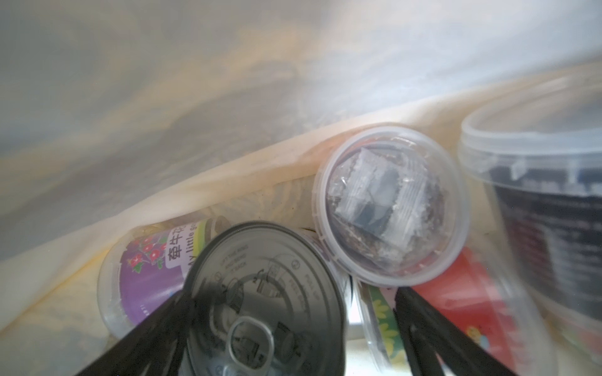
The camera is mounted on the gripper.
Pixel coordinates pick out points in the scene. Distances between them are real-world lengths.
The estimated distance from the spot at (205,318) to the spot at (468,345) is 96 mm.
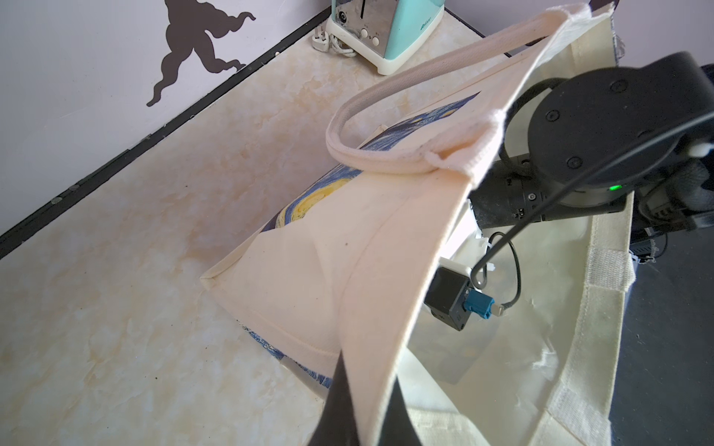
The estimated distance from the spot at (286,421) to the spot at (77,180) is 472 mm.
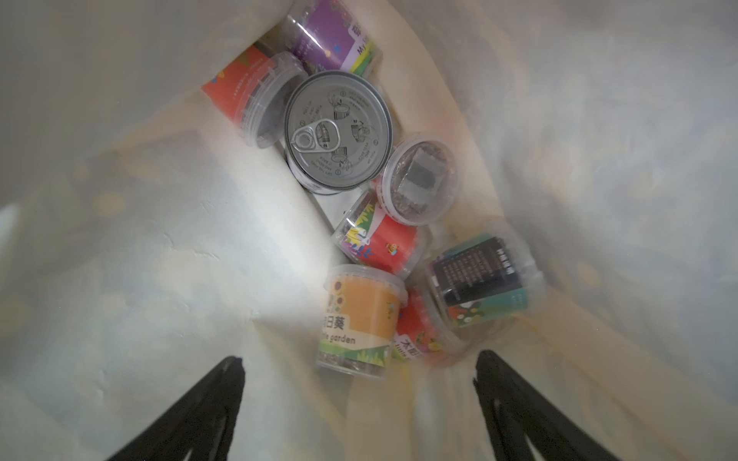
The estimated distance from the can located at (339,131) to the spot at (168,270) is 142 mm.
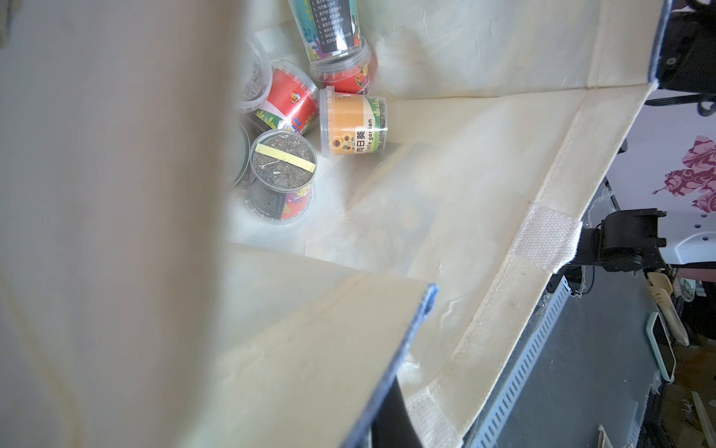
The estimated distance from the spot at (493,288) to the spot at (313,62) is 246 mm.
